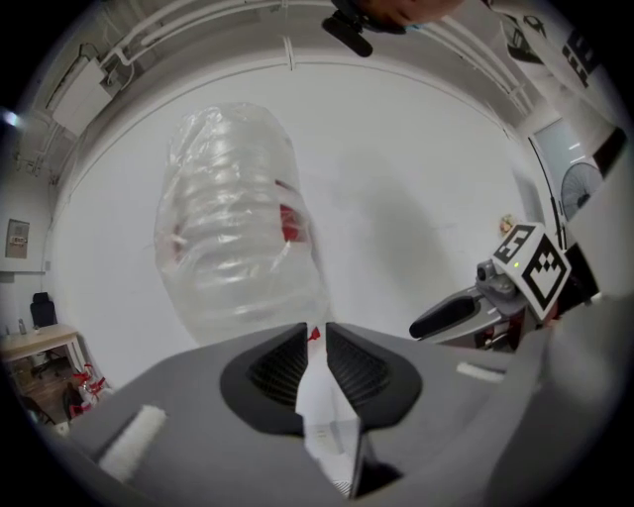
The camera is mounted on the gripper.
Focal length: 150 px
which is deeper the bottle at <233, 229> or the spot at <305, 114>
the spot at <305, 114>
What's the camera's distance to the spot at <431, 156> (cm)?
49.3 cm
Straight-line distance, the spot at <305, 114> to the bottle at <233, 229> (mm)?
590 mm
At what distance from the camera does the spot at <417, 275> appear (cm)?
44.6 cm
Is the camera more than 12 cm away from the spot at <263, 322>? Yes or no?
yes
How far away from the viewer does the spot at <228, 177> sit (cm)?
16.7 cm
